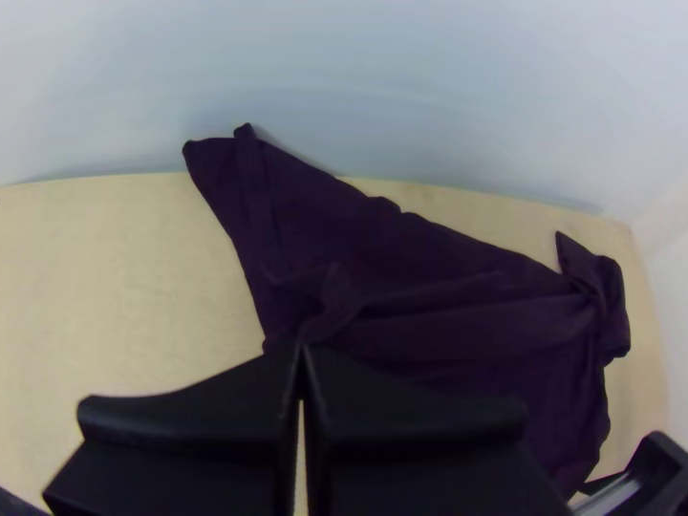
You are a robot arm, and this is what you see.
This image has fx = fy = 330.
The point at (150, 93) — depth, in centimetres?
25.0 cm
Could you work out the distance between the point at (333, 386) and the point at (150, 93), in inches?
12.6 in
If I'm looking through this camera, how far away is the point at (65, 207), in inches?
10.9 in
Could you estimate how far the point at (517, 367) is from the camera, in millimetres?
332 mm
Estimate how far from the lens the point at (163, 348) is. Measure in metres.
0.251 m
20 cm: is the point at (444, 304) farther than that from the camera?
yes
